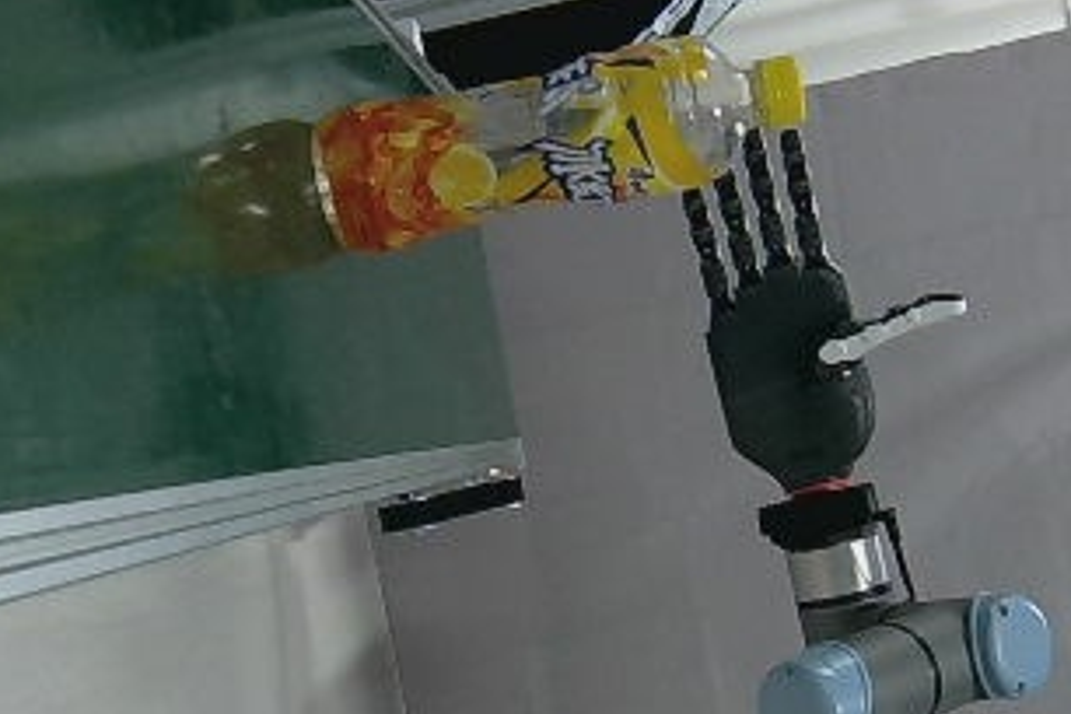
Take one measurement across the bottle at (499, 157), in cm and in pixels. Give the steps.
Real span ≈ 5.5 cm
Edges: (485, 88), (510, 209)
Apparent span = √((510 - 485)² + (209 - 88)²) = 124 px
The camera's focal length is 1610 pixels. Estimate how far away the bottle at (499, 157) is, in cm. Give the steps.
Depth = focal length · real span / apparent span = 1610 · 5.5 / 124 = 71.4 cm
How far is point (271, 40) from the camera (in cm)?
67.2
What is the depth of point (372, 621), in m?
1.513
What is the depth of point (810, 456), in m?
1.134
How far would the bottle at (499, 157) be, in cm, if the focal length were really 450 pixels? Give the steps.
Depth = focal length · real span / apparent span = 450 · 5.5 / 124 = 20.0 cm
